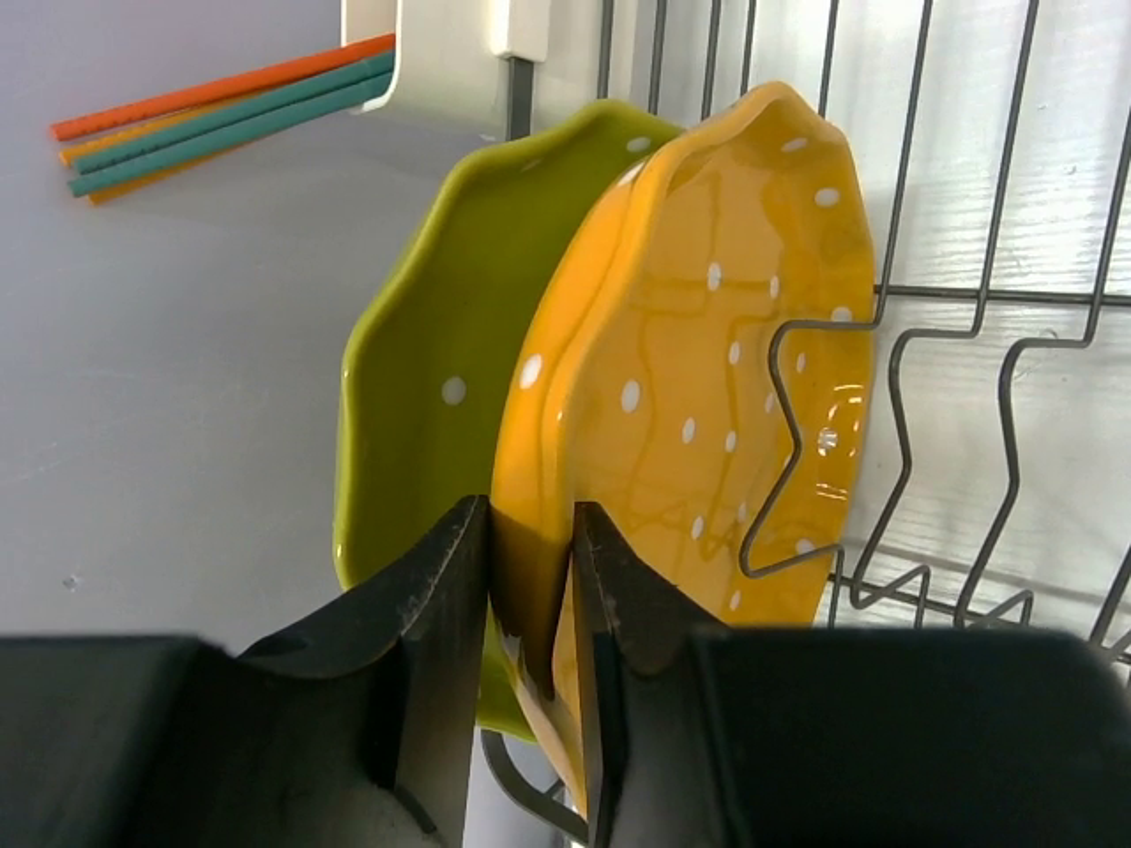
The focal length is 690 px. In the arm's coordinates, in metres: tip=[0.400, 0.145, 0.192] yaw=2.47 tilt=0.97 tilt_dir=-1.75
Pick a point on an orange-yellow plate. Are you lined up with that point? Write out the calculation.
Orange-yellow plate: pixel (690, 407)
Where the gripper would land if lowered vertically: (636, 487)
Gap right in the picture: about 0.006 m
Gap up in the picture: about 0.021 m
Picture right, in the arm's axes = (cos(yaw), sin(yaw)) = (cos(2.47), sin(2.47)) = (-0.783, 0.622)
Picture up, in the arm's axes = (-sin(yaw), cos(yaw)) = (-0.622, -0.783)
Move = gap right * picture right + gap up * picture up = 0.006 * (-0.783, 0.622) + 0.021 * (-0.622, -0.783) = (-0.018, -0.013) m
New position = tip + move = (0.400, 0.145) + (-0.018, -0.013) = (0.382, 0.132) m
Length of the move = sqrt((-0.018)^2 + (-0.013)^2) = 0.022 m
Lined up (within 0.02 m)? 0.022 >= 0.02, so no
